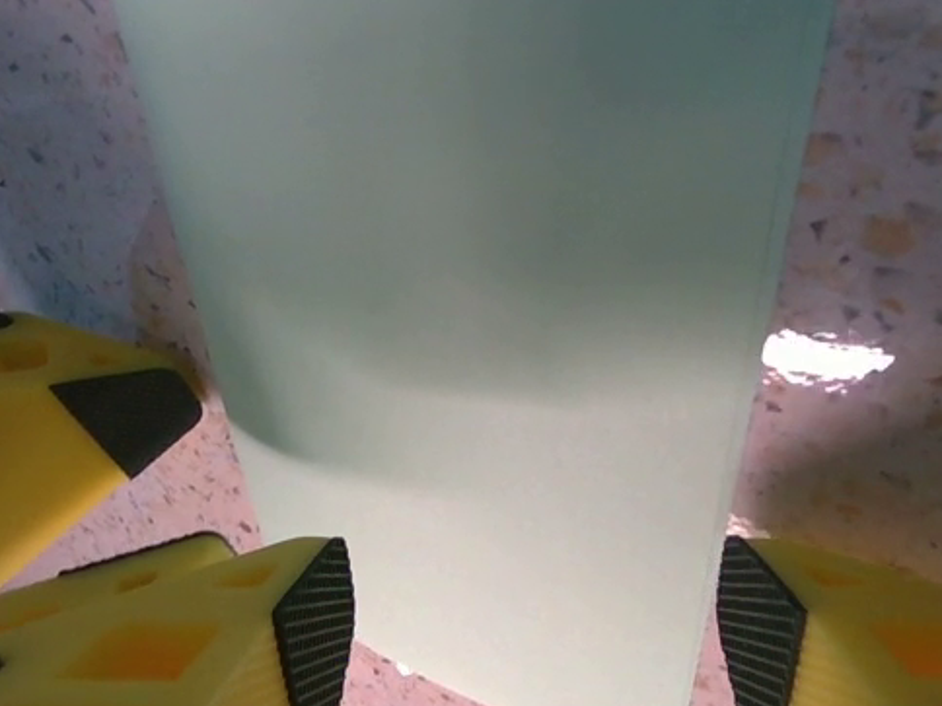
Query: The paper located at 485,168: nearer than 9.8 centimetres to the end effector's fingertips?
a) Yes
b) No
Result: a
